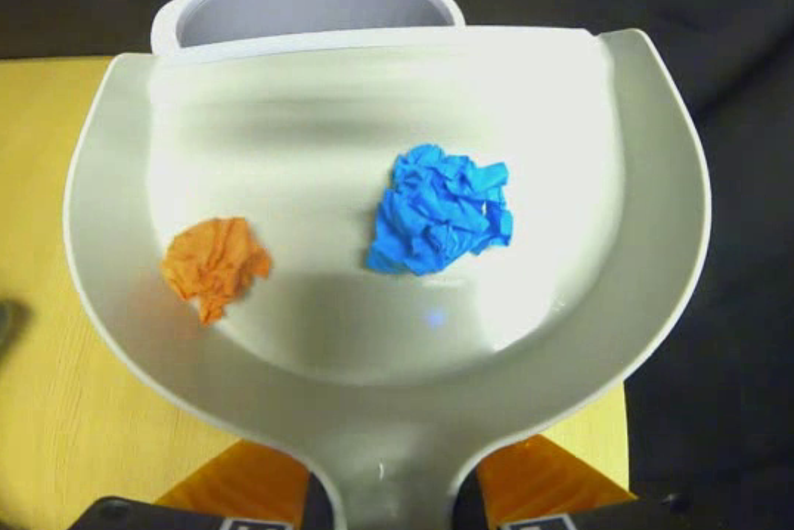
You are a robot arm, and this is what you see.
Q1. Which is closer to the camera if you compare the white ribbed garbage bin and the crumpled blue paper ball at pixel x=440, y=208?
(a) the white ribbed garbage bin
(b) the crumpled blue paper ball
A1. b

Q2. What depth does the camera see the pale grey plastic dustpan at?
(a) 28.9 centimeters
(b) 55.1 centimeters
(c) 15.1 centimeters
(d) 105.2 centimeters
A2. c

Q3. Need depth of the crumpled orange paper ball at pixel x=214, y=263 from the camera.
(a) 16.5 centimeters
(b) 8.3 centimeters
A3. a

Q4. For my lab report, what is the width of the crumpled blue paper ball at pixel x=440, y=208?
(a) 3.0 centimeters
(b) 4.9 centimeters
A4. b

